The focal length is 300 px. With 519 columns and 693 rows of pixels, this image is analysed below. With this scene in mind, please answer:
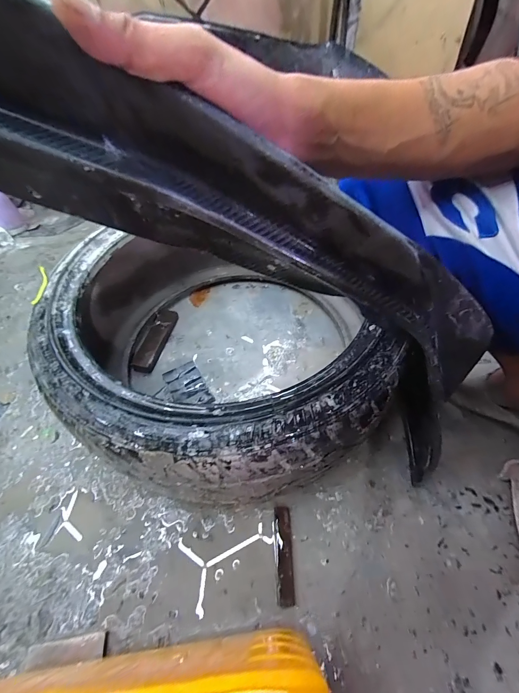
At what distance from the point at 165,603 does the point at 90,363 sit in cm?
34.1

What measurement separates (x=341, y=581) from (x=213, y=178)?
1.693ft

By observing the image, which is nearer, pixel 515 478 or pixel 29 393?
pixel 515 478

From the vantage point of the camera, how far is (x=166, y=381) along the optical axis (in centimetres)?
62.3

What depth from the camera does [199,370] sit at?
637 mm

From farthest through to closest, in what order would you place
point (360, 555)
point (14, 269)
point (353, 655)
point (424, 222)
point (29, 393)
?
1. point (14, 269)
2. point (29, 393)
3. point (360, 555)
4. point (353, 655)
5. point (424, 222)

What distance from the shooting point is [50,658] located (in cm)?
37.6

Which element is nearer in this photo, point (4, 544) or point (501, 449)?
point (4, 544)

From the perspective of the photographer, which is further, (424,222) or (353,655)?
(353,655)

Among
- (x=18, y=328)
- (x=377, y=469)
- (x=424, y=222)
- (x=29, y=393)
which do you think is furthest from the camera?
(x=18, y=328)

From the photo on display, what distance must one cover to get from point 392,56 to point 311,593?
4.691 ft

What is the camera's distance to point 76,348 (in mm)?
397

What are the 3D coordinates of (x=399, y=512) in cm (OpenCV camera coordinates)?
(21.8, 25.8, 46.6)

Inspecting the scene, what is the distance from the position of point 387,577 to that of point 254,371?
394 millimetres

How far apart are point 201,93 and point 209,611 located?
1.796 feet

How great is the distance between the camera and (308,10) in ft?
2.863

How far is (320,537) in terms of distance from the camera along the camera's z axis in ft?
1.485

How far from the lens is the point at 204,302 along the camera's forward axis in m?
0.762

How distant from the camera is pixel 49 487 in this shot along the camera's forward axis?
50.2 cm

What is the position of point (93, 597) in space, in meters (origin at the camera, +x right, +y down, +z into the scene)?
(-0.230, 0.348, 0.415)

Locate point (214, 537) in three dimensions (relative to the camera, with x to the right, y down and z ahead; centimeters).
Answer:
(-6.8, 29.1, 45.5)

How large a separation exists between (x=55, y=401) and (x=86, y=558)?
268mm

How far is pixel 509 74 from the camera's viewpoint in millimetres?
228
